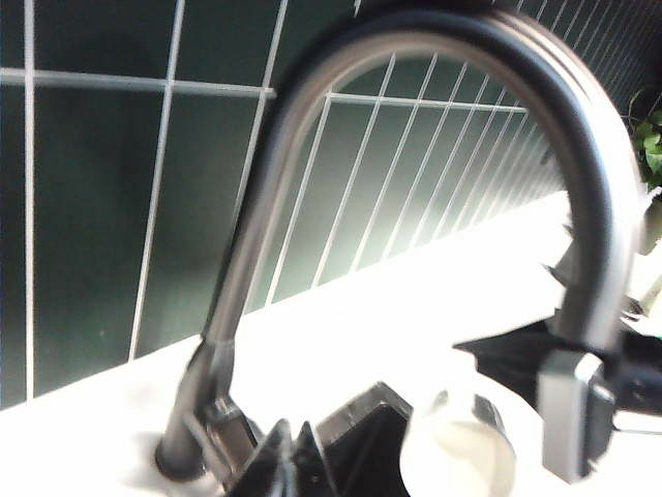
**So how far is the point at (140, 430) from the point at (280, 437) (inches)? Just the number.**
14.9

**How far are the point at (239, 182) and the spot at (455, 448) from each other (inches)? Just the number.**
10.6

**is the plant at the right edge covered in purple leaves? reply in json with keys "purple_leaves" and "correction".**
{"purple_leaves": false, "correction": "the plant's leaves are green"}

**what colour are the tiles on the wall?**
the tiles are dark green.

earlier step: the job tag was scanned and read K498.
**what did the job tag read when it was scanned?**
it read K498.

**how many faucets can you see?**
there's one faucet.

